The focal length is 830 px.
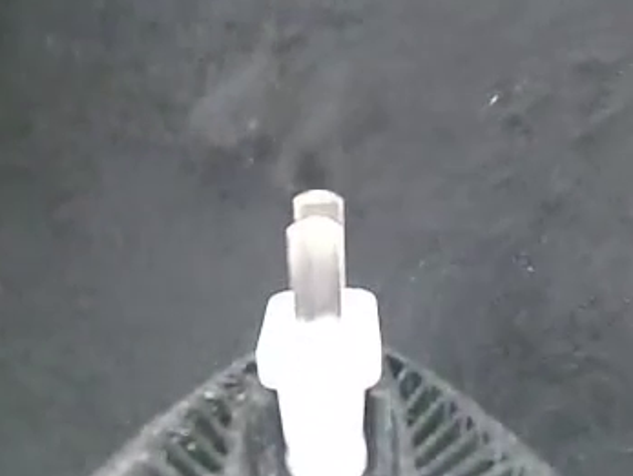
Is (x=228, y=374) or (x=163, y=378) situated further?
(x=163, y=378)

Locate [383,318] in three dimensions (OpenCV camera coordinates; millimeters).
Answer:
(14, 17, 176)

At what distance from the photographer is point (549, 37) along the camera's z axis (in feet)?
0.563

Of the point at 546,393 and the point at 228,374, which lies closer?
the point at 228,374

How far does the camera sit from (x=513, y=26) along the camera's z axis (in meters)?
0.171

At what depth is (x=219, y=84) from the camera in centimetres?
17.1

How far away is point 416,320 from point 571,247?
0.037 meters

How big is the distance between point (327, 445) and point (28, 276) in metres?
0.084

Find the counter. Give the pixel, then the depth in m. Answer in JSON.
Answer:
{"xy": [575, 113], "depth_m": 0.173}

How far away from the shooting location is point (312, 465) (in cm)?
12.1

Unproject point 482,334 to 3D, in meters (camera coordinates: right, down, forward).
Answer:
(0.036, 0.021, 0.177)

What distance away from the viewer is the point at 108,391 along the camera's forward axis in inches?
6.94

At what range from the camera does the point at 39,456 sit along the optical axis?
0.177m

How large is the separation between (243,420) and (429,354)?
75mm

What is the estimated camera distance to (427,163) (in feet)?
0.569

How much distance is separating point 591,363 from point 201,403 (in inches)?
3.93

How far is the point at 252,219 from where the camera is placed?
0.174 metres

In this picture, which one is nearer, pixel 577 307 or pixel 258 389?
pixel 258 389
